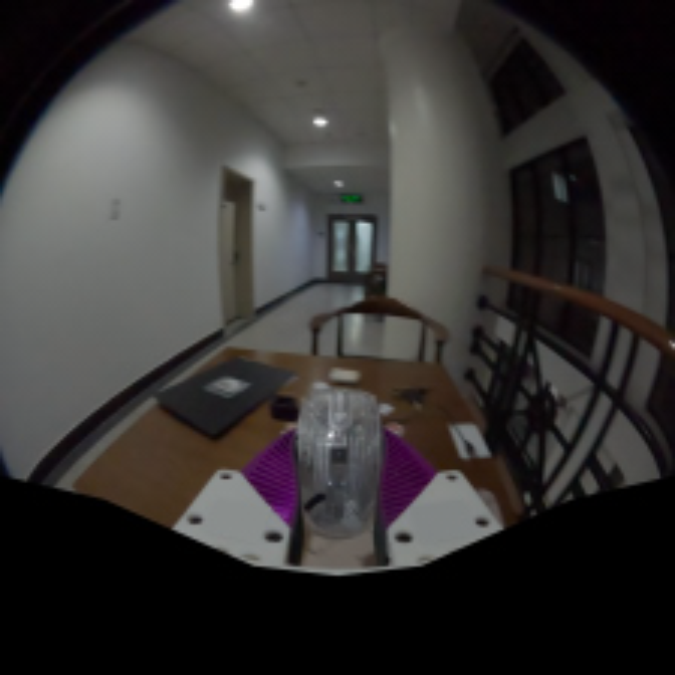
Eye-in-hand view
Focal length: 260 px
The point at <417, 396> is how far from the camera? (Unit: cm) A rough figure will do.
59 cm

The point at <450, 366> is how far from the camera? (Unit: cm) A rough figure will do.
158 cm

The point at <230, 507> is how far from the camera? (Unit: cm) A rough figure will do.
7 cm

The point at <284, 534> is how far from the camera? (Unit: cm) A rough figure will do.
6 cm

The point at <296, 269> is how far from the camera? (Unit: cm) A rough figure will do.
578 cm

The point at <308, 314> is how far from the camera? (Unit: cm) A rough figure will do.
423 cm

